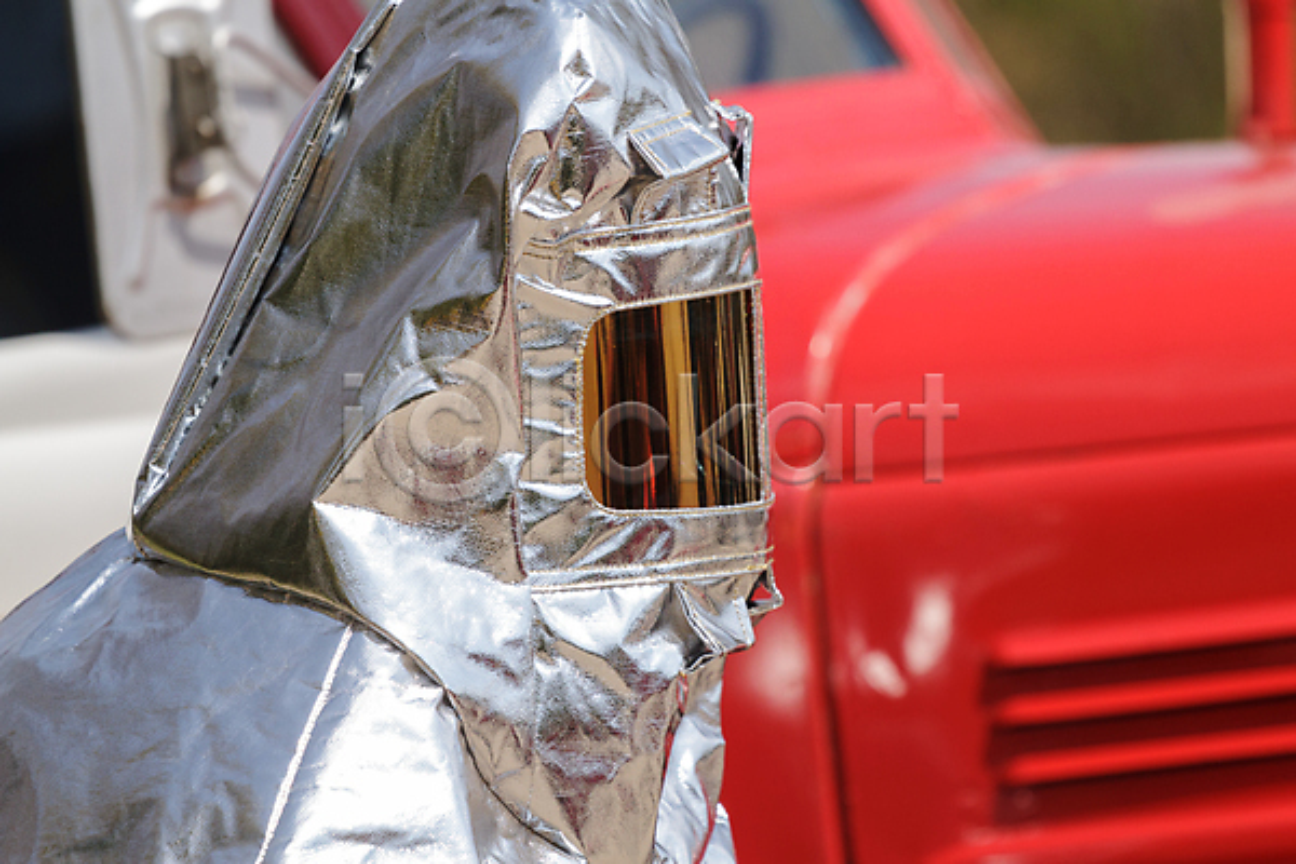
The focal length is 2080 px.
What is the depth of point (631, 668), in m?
1.134
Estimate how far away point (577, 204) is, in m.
1.094
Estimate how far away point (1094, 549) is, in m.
1.508
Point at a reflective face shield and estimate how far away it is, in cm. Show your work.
Pixel: (672, 405)
Endpoints: (659, 508), (687, 301)
Span in the image = sqrt((687 - 659)^2 + (508 - 301)^2) = 209 px
Actual span: about 11.5 cm
Depth = focal length * actual span / span in the image = 2080 * 11.5 / 209 = 114.4 cm
